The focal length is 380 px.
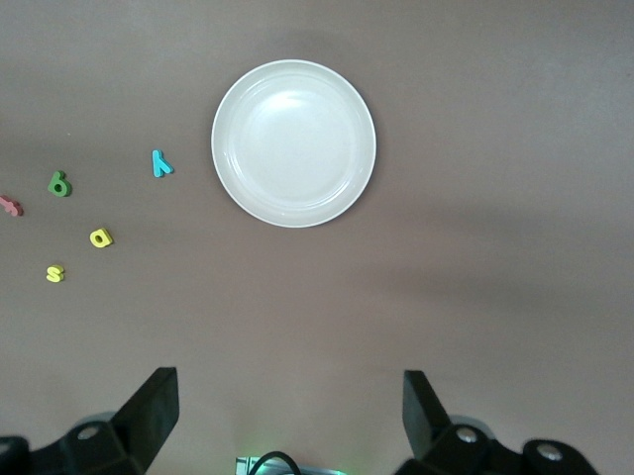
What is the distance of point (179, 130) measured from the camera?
1.598 ft

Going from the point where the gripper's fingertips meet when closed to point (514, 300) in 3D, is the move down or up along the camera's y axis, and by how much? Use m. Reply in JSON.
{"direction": "down", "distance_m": 0.026}

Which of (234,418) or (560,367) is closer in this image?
(560,367)

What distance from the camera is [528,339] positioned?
551 millimetres

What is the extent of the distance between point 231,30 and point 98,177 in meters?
0.263

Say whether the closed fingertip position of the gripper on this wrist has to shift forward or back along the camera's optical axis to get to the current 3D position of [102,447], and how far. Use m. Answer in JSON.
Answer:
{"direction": "back", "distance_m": 0.064}

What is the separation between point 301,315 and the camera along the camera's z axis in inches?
22.14

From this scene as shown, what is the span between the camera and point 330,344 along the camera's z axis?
1.889ft

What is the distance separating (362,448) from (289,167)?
1.574 feet

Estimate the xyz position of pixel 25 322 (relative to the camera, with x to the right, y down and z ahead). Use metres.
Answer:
(-0.464, 0.131, 0.599)

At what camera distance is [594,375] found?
0.563 m

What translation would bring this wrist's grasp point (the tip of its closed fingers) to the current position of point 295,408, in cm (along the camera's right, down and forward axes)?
(-2.8, 21.5, 45.6)

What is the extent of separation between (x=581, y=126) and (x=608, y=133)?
0.034 meters

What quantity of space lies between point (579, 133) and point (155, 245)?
1.870ft

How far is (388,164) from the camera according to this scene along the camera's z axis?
48.5 cm

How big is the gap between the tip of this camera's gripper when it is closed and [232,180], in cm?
36.5

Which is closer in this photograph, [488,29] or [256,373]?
[488,29]

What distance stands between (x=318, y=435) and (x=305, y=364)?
0.143 meters

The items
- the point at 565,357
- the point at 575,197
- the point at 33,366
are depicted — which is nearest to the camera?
the point at 575,197

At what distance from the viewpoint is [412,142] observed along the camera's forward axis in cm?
47.4

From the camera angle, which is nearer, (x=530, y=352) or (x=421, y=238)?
(x=421, y=238)

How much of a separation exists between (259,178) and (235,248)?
0.108 meters

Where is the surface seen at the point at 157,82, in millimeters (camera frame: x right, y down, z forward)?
(-201, -194, 470)

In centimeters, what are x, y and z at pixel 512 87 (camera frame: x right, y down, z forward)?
(22.7, -17.9, 44.7)

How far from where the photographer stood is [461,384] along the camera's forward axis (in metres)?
0.583

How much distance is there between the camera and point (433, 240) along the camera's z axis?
51.3 cm

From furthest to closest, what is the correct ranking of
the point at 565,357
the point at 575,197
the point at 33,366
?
the point at 33,366 > the point at 565,357 > the point at 575,197
